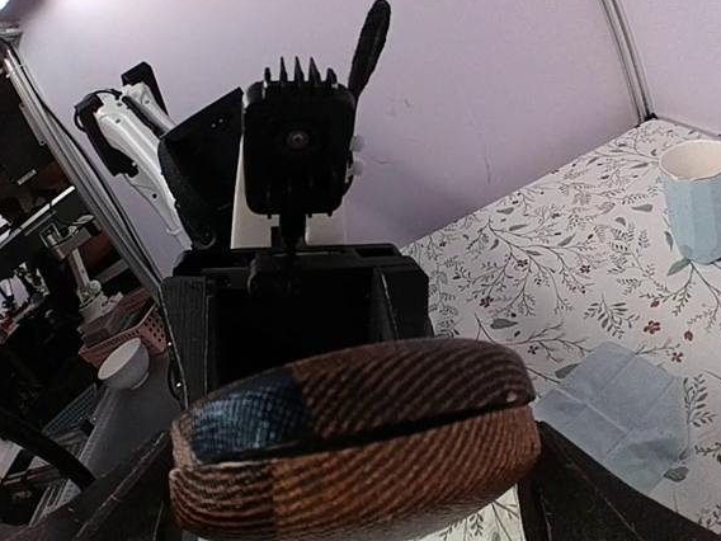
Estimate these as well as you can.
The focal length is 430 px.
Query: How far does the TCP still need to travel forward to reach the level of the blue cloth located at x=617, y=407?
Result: Something like 0.139 m.
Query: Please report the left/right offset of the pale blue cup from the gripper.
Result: 0.336 m right, more or less.
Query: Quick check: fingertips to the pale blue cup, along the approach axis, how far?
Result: Around 0.231 m forward.
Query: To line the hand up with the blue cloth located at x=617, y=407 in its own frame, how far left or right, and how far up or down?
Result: Go 0.226 m right and 0.166 m down.
